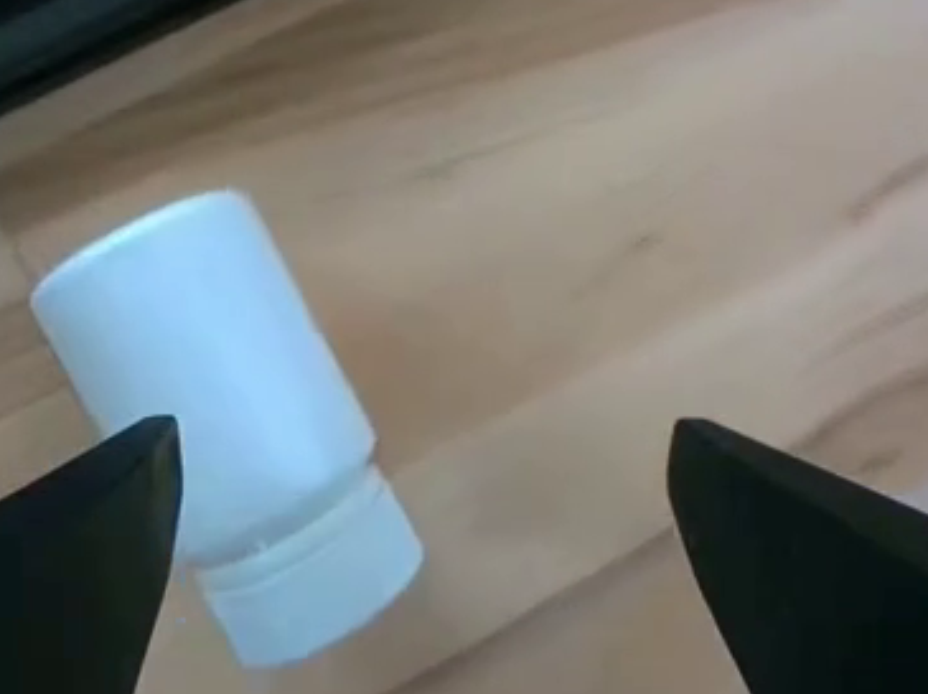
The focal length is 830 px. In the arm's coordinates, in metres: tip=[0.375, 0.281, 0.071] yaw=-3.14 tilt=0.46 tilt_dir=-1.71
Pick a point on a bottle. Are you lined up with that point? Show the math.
Bottle: at (171, 311)
Going straight down, the gripper lands at: (388, 434)
Offset right in the image ≈ -0.039 m
Offset up in the image ≈ 0.021 m
Image right, in the arm's axes = (cos(yaw), sin(yaw)) = (cos(-3.14), sin(-3.14)) = (-1.000, -0.002)
Image up, in the arm's axes = (-sin(yaw), cos(yaw)) = (0.002, -1.000)
Move = offset right · image right + offset up · image up = -0.039 · (-1.000, -0.002) + 0.021 · (0.002, -1.000) = (0.039, -0.021) m
Target = tip + move = (0.375, 0.281) + (0.039, -0.021) = (0.414, 0.260) m
Distance to move = √(0.039² + (-0.021)²) = 0.044 m
Lined up (within 0.02 m)? 0.044 ≥ 0.02, so no
